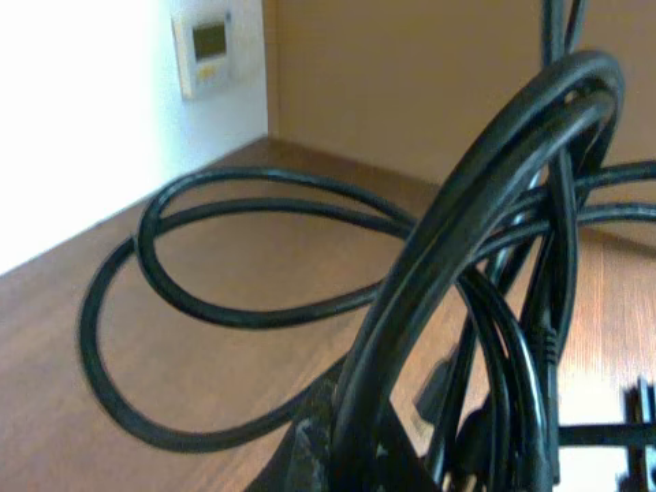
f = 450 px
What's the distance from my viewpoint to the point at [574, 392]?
approx. 47.1 cm
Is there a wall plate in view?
yes
